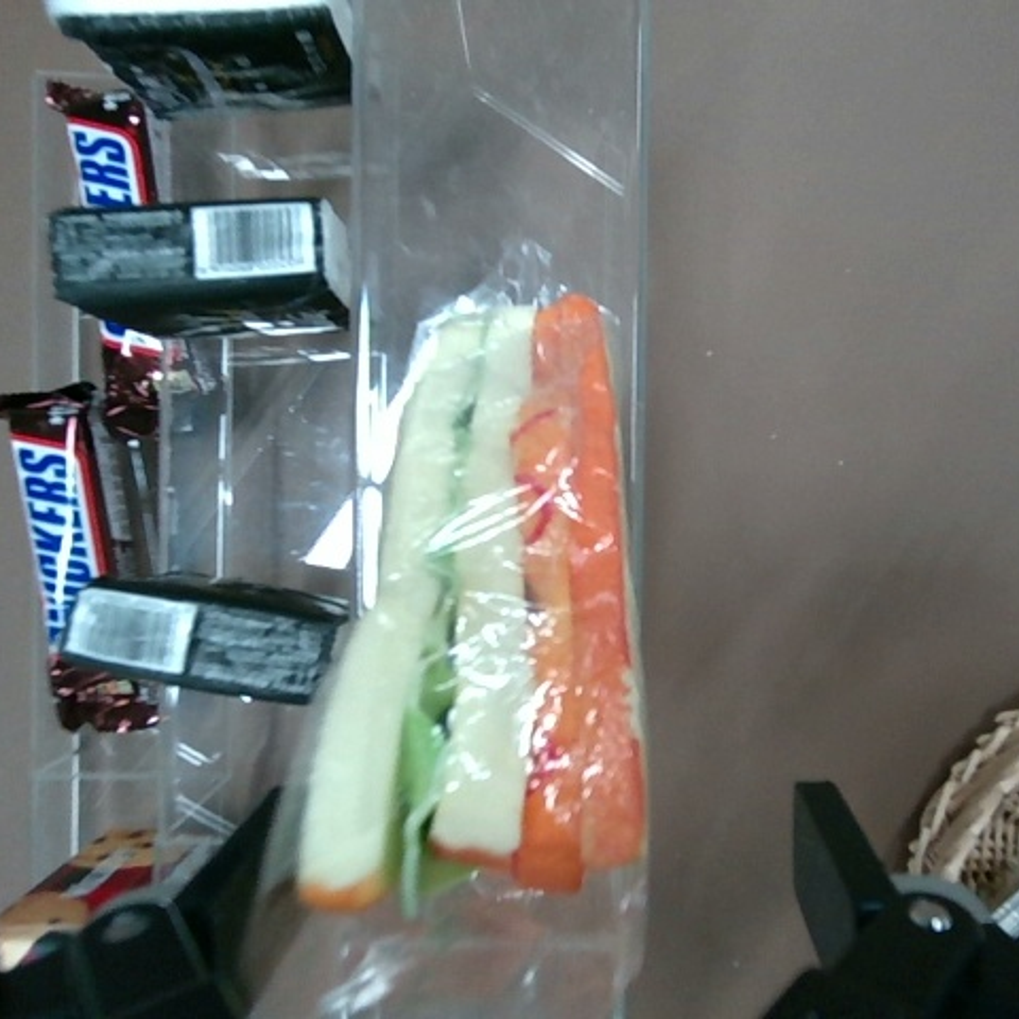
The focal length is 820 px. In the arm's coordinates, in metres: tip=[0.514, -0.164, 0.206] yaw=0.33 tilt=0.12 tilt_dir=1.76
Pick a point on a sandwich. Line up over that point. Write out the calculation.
Sandwich: at (495, 616)
Going straight down, the gripper lands at: (562, 791)
Offset right in the picture ≈ -0.011 m
Offset up in the picture ≈ 0.035 m
Picture right, in the arm's axes = (cos(yaw), sin(yaw)) = (cos(0.33), sin(0.33)) = (0.946, 0.324)
Picture up, in the arm's axes = (-sin(yaw), cos(yaw)) = (-0.324, 0.946)
Move = offset right · picture right + offset up · picture up = -0.011 · (0.946, 0.324) + 0.035 · (-0.324, 0.946) = (-0.022, 0.030) m
Goal = tip + move = (0.514, -0.164) + (-0.022, 0.030) = (0.492, -0.134) m
Distance to move = √((-0.022)² + 0.030²) = 0.037 m
Already lined up (within 0.02 m)? 0.037 ≥ 0.02, so no
